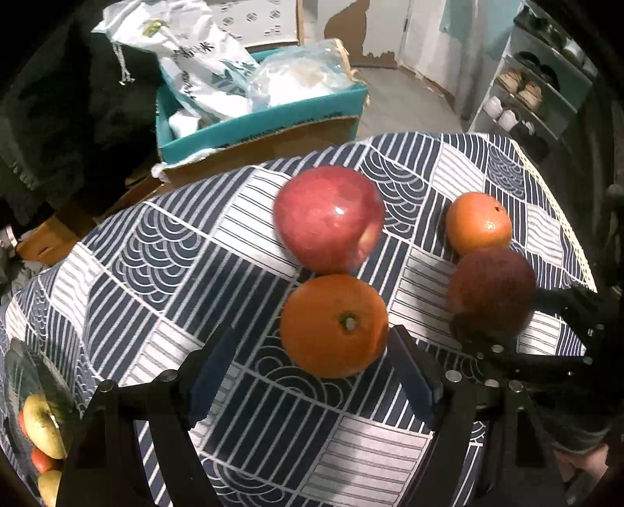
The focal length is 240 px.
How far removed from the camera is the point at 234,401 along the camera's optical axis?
136 millimetres

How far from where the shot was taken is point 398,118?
0.90 metres

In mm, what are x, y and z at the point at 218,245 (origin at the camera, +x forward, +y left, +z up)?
(176, 72, 13)

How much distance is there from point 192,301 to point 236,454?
11.6cm

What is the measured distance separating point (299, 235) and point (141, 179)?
2.140 ft

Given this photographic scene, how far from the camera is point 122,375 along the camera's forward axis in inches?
4.72

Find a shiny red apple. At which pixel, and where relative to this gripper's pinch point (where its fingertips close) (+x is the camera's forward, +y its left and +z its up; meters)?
(328,218), offset (-0.005, -0.010, 0.058)

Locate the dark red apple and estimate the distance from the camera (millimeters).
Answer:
(491, 296), 113 millimeters

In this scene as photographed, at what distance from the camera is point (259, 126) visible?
0.994 feet

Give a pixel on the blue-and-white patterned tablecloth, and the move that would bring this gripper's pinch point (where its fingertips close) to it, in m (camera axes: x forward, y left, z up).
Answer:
(156, 250), offset (0.036, 0.126, 0.045)

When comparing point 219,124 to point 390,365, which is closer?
point 390,365

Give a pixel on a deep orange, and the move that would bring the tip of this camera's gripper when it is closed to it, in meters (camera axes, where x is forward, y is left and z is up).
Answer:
(334, 326), offset (-0.015, -0.012, 0.003)

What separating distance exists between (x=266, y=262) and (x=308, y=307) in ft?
0.23

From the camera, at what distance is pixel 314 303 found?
0.401 ft

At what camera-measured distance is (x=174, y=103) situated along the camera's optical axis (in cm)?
33.4

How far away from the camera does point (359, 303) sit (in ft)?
0.40

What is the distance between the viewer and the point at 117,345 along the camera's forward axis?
0.13 meters

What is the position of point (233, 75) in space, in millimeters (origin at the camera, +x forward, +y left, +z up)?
(282, 123, 302)

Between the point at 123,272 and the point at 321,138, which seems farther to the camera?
the point at 321,138

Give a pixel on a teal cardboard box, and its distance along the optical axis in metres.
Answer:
[254, 125], 0.296 metres

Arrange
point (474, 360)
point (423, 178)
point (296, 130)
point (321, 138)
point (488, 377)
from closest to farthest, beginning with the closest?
1. point (488, 377)
2. point (474, 360)
3. point (423, 178)
4. point (296, 130)
5. point (321, 138)

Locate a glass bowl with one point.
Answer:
(23, 374)

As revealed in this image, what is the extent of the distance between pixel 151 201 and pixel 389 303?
8.70 inches
